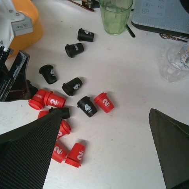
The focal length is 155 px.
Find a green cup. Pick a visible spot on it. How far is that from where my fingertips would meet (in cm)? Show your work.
Where the fingertips would meet: pixel (99, 114), depth ≈ 14.9 cm
Green cup: pixel (116, 16), depth ≈ 37.0 cm
Ahead = object depth − fingertip depth = 37.0 − 14.9 = 22.1 cm
Right of the fingertips ≈ 3.1 cm
Down from the fingertips ≈ -20.8 cm
Distance = √(ahead² + right² + down²) = √(22.1² + 3.1² + (-20.8)²) = 30.5 cm
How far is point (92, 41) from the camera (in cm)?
43.1
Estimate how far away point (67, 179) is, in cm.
31.8
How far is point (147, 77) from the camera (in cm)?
39.6
